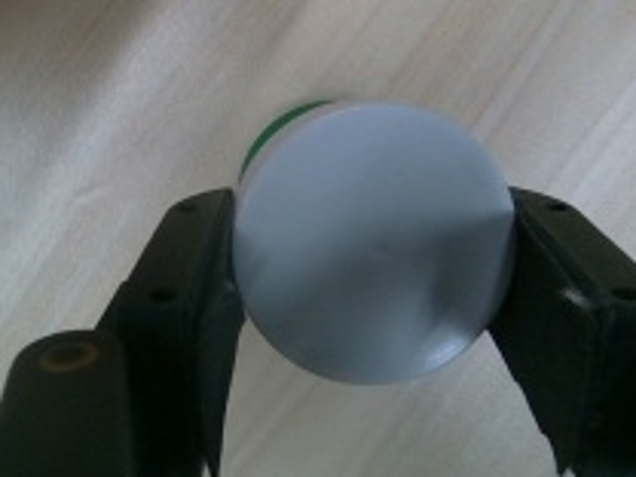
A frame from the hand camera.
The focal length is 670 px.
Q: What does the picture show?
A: A black two-fingered gripper holds a round object with a smooth, pale grey top above a light wood-grain surface.
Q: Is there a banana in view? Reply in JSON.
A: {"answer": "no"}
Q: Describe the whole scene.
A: Seen from above, two black gripper fingers hold a round object with a plain grey-white top and a bit of green showing at its edge. Beneath it is a pale surface with diagonal wood grain. The image is somewhat blurry.
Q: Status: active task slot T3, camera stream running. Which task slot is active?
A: The active task slot is T3.
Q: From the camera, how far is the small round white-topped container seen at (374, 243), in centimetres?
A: 9.1 cm
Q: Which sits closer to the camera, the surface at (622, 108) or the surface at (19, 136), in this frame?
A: the surface at (19, 136)
